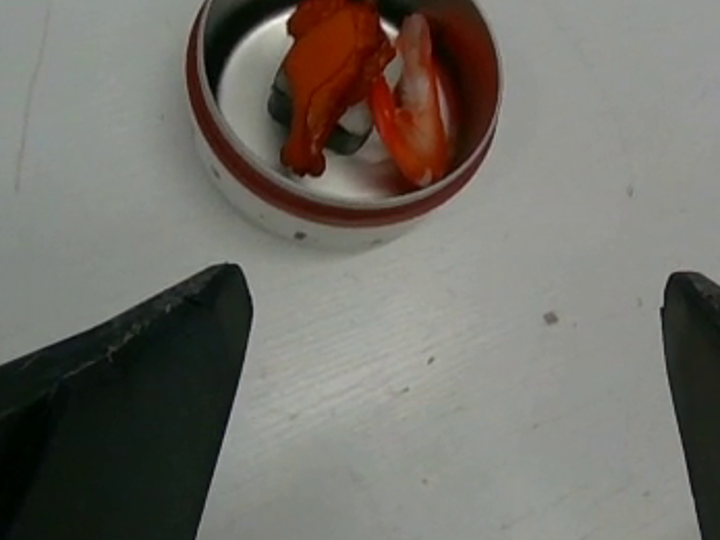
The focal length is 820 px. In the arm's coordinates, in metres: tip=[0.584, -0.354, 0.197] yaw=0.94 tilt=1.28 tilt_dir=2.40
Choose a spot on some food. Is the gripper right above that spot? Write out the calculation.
Food: pixel (405, 111)
Going straight down, the gripper lands at: (309, 404)
Offset right in the image ≈ 0.023 m
Offset up in the image ≈ 0.109 m
Image right, in the arm's axes = (cos(yaw), sin(yaw)) = (cos(0.94), sin(0.94)) = (0.590, 0.808)
Image up, in the arm's axes = (-sin(yaw), cos(yaw)) = (-0.808, 0.590)
Move = offset right × image right + offset up × image up = 0.023 × (0.590, 0.808) + 0.109 × (-0.808, 0.590) = (-0.075, 0.083) m
Target = tip + move = (0.584, -0.354) + (-0.075, 0.083) = (0.509, -0.271) m
Length of the move = √((-0.075)² + 0.083²) = 0.112 m
Lined up (within 0.02 m)? 0.112 ≥ 0.02, so no
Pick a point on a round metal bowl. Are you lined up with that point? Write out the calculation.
Round metal bowl: pixel (360, 204)
Going straight down, the gripper lands at: (309, 404)
Offset right in the image ≈ 0.004 m
Offset up in the image ≈ 0.060 m
Image right, in the arm's axes = (cos(yaw), sin(yaw)) = (cos(0.94), sin(0.94)) = (0.590, 0.808)
Image up, in the arm's axes = (-sin(yaw), cos(yaw)) = (-0.808, 0.590)
Move = offset right × image right + offset up × image up = 0.004 × (0.590, 0.808) + 0.060 × (-0.808, 0.590) = (-0.046, 0.039) m
Target = tip + move = (0.584, -0.354) + (-0.046, 0.039) = (0.538, -0.315) m
Length of the move = √((-0.046)² + 0.039²) = 0.060 m
Lined up (within 0.02 m)? 0.060 ≥ 0.02, so no
